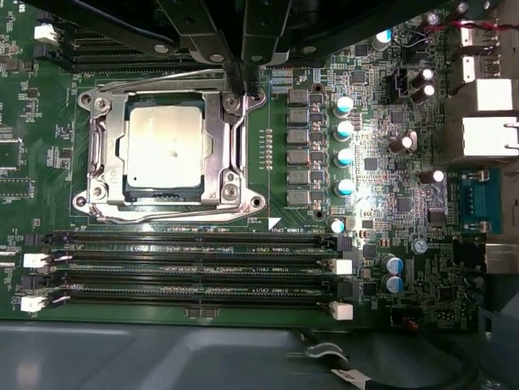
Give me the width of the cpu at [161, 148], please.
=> 40mm
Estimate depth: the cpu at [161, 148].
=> 166mm
